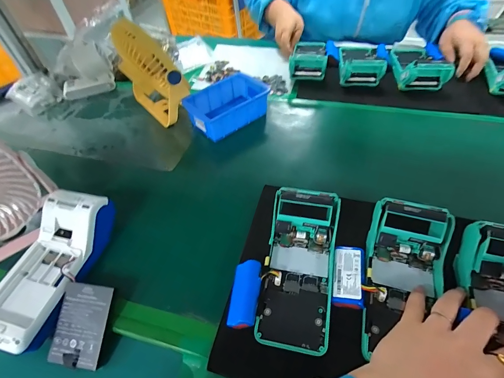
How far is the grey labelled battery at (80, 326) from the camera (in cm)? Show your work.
Edges: (89, 284), (71, 367)
Actual span: about 9.4 cm
Span in pixels = sqrt((89 - 71)^2 + (367 - 284)^2) = 85 px
Focal length: about 280 px
Distance = focal length * actual span / span in pixels = 280 * 9.4 / 85 = 31.0 cm
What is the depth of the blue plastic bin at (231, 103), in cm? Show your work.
Edges: (194, 126), (267, 85)
Actual span: about 16.2 cm
Span in pixels = sqrt((267 - 194)^2 + (126 - 85)^2) = 84 px
Distance = focal length * actual span / span in pixels = 280 * 16.2 / 84 = 54.0 cm
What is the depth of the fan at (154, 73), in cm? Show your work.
Edges: (112, 24), (178, 116)
Actual span: about 21.1 cm
Span in pixels = sqrt((178 - 112)^2 + (116 - 24)^2) = 113 px
Distance = focal length * actual span / span in pixels = 280 * 21.1 / 113 = 52.3 cm
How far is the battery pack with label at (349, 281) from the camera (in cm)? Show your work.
Edges: (351, 247), (347, 307)
Actual span: about 6.7 cm
Span in pixels = sqrt((351 - 347)^2 + (307 - 247)^2) = 60 px
Distance = focal length * actual span / span in pixels = 280 * 6.7 / 60 = 31.3 cm
